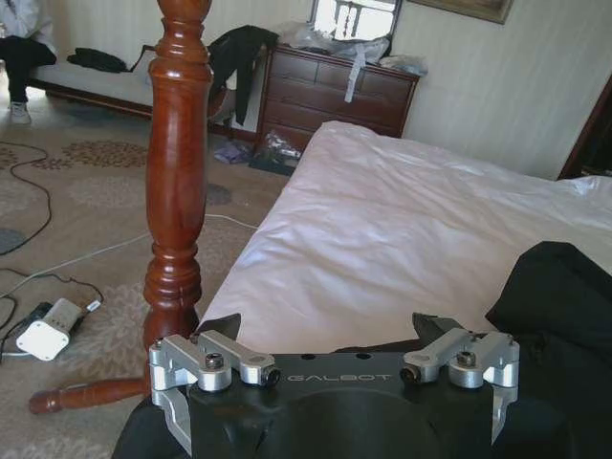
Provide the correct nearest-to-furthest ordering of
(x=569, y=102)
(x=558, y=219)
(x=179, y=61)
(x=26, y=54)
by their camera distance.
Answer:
(x=179, y=61) < (x=558, y=219) < (x=26, y=54) < (x=569, y=102)

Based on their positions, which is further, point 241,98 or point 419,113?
point 419,113

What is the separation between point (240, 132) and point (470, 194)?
2824mm

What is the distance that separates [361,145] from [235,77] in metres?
1.72

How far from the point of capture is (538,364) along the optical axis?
0.38m

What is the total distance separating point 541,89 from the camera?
3.20m

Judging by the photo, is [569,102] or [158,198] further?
[569,102]

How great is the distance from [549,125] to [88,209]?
363.3 cm

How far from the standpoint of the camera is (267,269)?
48.7 cm

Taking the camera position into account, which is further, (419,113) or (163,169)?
(419,113)

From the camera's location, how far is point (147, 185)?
599mm

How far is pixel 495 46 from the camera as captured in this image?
122.49 inches

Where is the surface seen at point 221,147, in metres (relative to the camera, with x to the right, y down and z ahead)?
(-0.711, -0.715, 3.098)

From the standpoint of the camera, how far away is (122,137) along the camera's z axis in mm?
2921

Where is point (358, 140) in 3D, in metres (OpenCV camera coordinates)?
(0.188, -0.352, 1.405)

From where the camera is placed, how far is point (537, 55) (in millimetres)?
3109

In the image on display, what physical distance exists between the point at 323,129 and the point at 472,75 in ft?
7.97

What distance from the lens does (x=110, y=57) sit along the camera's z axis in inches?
131.47

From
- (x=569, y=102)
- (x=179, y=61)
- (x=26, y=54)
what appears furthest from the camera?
(x=569, y=102)

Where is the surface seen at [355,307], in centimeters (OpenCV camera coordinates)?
(5.7, 8.8, 45.5)

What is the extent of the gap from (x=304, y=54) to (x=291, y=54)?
0.10 m

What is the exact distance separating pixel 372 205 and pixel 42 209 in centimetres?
164.9

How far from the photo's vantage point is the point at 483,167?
57.11 inches
